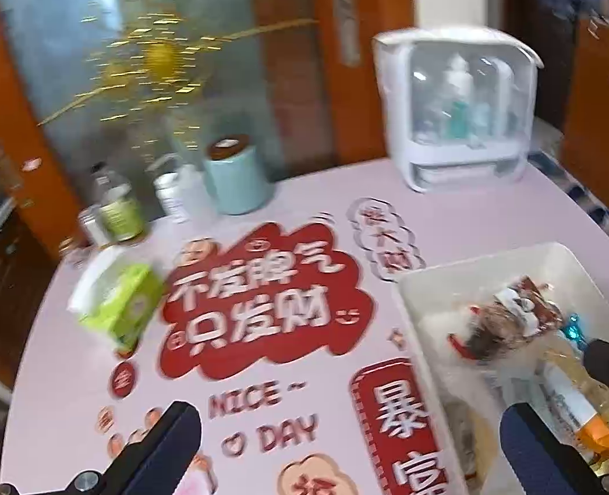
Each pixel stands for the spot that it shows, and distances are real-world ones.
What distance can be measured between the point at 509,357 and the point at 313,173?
541 millimetres

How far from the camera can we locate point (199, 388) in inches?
16.85

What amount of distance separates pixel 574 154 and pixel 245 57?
6.881ft

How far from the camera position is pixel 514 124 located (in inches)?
21.36

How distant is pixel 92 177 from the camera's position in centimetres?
70.5

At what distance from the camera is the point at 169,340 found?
500 mm

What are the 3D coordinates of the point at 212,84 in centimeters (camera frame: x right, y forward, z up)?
(-18.8, 64.7, 32.8)

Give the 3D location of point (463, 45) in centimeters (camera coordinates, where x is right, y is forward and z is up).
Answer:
(25.0, 49.3, 35.3)

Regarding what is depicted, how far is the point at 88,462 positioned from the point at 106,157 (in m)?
0.602

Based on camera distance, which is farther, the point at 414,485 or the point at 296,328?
the point at 296,328

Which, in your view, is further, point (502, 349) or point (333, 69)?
point (333, 69)

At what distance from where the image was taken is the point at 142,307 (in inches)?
20.59

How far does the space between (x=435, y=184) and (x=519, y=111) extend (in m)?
0.216

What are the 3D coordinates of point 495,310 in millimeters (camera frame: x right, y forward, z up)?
(237, 395, -72)

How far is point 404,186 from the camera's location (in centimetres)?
67.2

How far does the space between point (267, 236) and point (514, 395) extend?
47.2 centimetres

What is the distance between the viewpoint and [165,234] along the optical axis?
0.714 metres

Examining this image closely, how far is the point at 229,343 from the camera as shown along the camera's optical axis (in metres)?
0.473

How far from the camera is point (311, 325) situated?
0.469 meters

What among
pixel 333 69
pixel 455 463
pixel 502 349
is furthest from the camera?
pixel 333 69

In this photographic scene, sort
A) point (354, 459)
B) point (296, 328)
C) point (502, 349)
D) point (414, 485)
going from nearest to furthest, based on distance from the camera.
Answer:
point (414, 485) → point (354, 459) → point (502, 349) → point (296, 328)

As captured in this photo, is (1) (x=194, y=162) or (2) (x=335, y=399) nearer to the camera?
(2) (x=335, y=399)

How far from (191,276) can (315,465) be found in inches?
14.96
